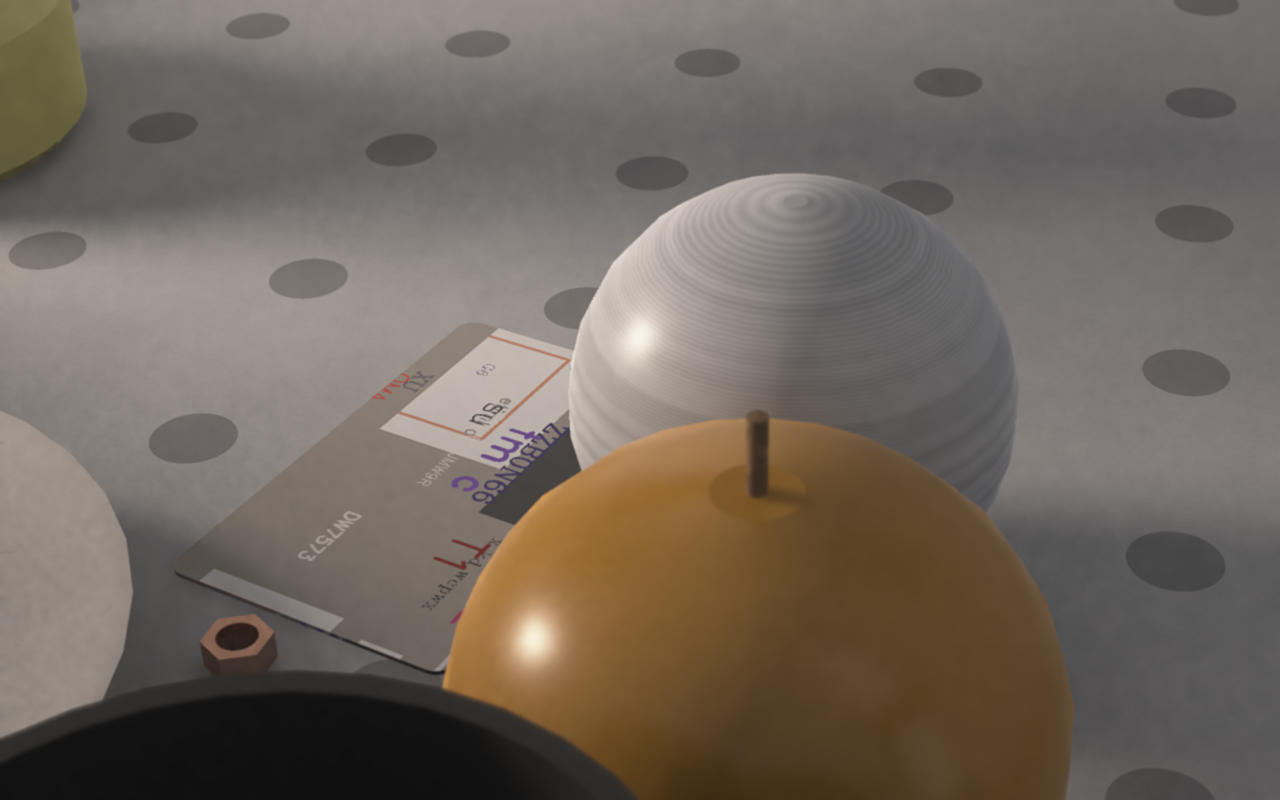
**Question:** From the viewpoint of this shot, is the card at pixel (403, 499) under 50 cm away?
**Answer:** Yes.

**Question:** depth of the nut at pixel (239, 638)
I need it in centimeters. Number only.
**Answer:** 32.5

**Question:** What's the 3D distance the nut at pixel (239, 638) to the card at pixel (403, 499) (centimeters)? Number only.
**Answer:** 4.2

